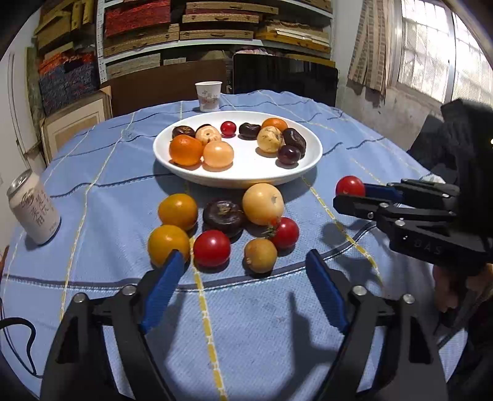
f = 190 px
- Of the small brown fruit at column 260, row 255 and the pale yellow fruit at column 262, row 203, which is smaller once you account for perspective?
= small brown fruit
- Which way along the image's horizontal axis does the red tomato at column 350, row 186 need to go to meet the blue checked cloth at column 246, row 324? Reply with left or right.
= left
- Is the paper cup at column 208, row 96 a place that the pale yellow fruit at column 262, row 203 reaches by moving closer to the camera or farther from the camera?
= farther
- With the camera as the reference point, is the paper cup at column 208, row 96 closer or farther than the red tomato at column 350, row 186?
= farther
- From the camera's view, to reach the red tomato at column 350, row 186, which way must the pale yellow fruit at column 262, row 203 travel horizontally?
= right
- Picture-wise, does getting the dark fruit at column 223, row 213 to the blue checked cloth at column 246, row 324 require moving it down or up?
= down
- To reach the red tomato at column 350, row 186, which way would the dark fruit at column 223, row 213 need to slide across the image, right or left?
= right
- To reach the dark fruit at column 223, row 213, which is stationary, would the blue checked cloth at column 246, row 324 move closer to the camera or farther from the camera?
= farther
